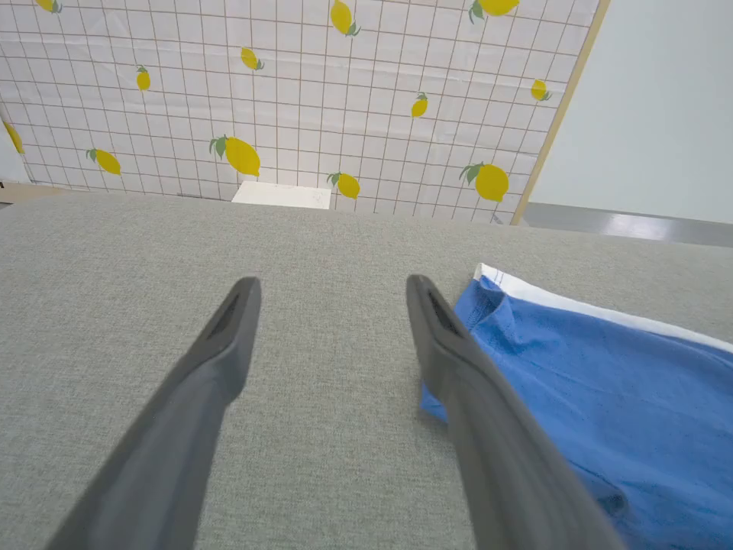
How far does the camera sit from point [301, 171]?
87.1 cm
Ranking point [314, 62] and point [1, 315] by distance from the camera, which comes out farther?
point [314, 62]
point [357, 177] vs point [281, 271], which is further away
point [357, 177]
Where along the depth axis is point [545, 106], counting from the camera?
80.3 cm
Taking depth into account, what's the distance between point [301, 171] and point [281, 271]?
62.6 cm
